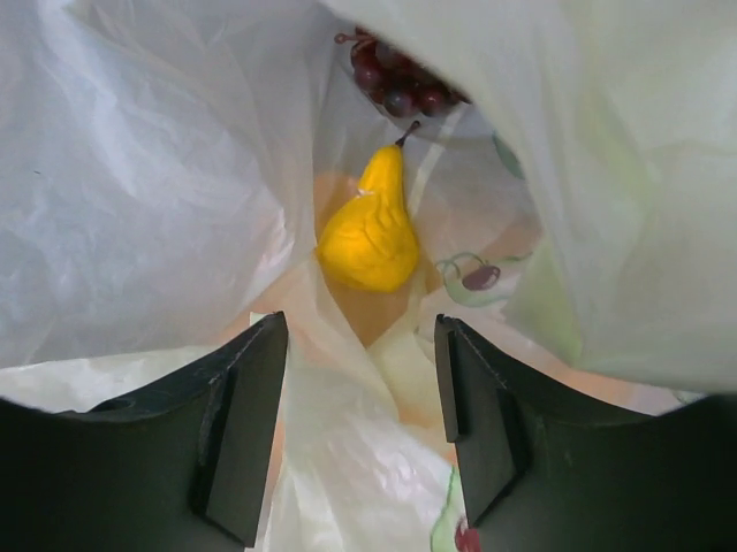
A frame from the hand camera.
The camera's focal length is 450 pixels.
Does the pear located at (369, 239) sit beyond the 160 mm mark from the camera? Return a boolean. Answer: True
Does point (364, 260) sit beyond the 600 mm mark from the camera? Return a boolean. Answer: False
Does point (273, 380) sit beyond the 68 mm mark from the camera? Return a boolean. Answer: True
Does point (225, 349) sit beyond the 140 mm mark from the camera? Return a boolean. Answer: False
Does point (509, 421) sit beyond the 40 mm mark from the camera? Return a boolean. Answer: True
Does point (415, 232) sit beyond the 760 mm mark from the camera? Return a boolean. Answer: False
